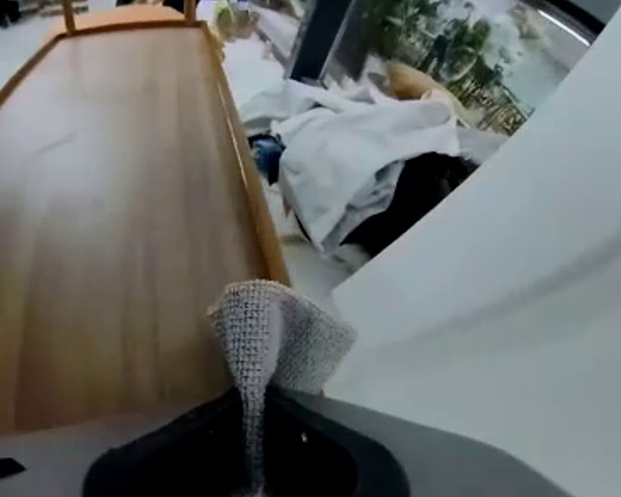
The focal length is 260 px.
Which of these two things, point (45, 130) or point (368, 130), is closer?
point (45, 130)

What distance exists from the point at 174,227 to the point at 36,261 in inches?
3.73

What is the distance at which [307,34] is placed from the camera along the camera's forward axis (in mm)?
806

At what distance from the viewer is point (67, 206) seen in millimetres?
130

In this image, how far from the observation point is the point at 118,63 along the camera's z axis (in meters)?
0.247

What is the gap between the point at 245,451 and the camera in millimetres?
86

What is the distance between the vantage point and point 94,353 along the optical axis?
96 millimetres

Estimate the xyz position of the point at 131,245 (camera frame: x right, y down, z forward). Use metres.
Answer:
(-0.109, -0.003, 0.134)

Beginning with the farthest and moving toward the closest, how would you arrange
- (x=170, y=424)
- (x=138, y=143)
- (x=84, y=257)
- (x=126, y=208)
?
(x=138, y=143) > (x=126, y=208) > (x=84, y=257) > (x=170, y=424)

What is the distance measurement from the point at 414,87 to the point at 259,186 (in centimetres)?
141.1

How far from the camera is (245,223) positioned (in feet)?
0.558

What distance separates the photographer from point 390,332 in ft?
0.857

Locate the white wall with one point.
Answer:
[581, 257]

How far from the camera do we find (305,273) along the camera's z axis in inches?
19.14

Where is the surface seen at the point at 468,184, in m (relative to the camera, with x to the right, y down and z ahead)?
(0.131, -0.052, 0.202)

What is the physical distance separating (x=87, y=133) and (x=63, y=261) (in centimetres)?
13.9

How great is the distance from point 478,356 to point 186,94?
366 mm

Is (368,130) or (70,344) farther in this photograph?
(368,130)
